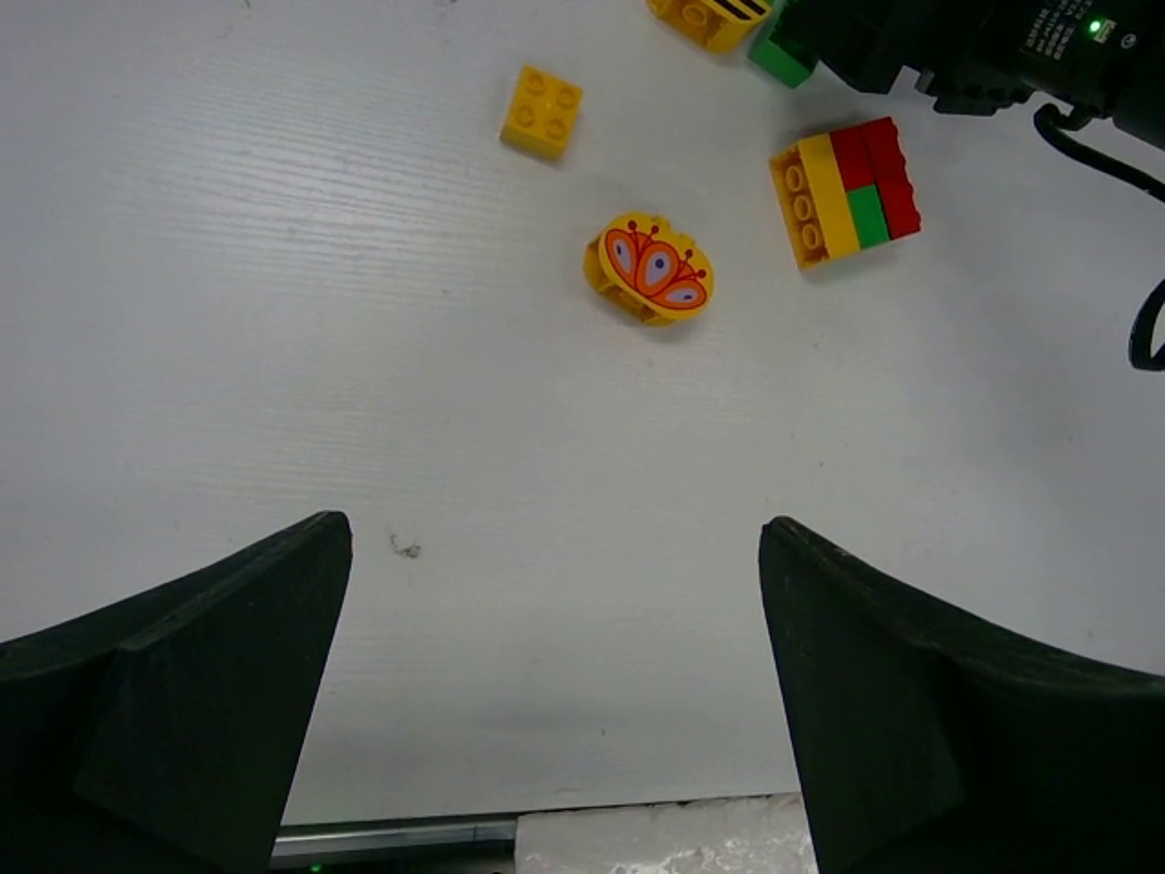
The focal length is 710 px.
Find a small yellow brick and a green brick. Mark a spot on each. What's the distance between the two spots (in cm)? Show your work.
Small yellow brick: pixel (543, 110), depth ≈ 34.0 cm
Green brick: pixel (863, 201), depth ≈ 37.2 cm
Gap in the image plane ≈ 17.0 cm
Depth gap = 37.2 - 34.0 = 3.2 cm
Straight-line distance = sqrt(gap in the image plane^2 + depth gap^2) = sqrt(17.0^2 + 3.2^2) = 17.3 cm
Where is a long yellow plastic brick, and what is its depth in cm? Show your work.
Pixel: (820, 159)
Edge pixels: (813, 136), (846, 256)
Span in pixels = sqrt((846 - 813)^2 + (256 - 136)^2) = 124 px
Real span ≈ 6.3 cm
Depth = focal length * real span / span in pixels = 710 * 6.3 / 124 = 36.1 cm
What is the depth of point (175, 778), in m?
0.087
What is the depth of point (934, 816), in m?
0.075
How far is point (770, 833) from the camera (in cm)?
40.8
